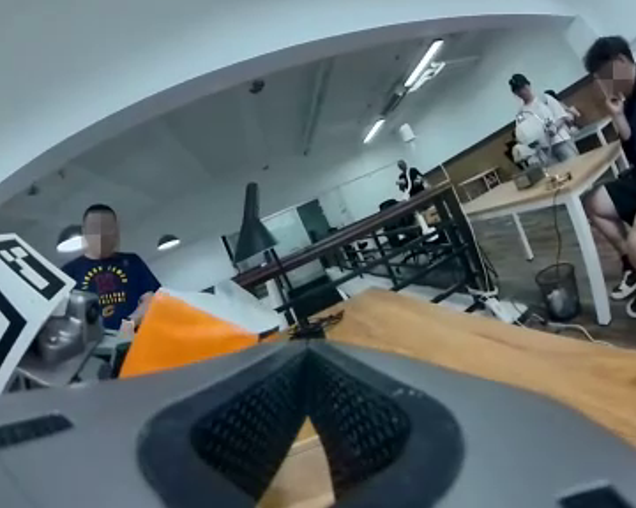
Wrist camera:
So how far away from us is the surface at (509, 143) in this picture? 13.1 ft
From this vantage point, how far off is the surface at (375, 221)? 4.9 ft
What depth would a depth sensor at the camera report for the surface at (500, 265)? 8.0 ft
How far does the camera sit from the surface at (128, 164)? 12.0 ft
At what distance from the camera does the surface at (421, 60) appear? 10.7 ft
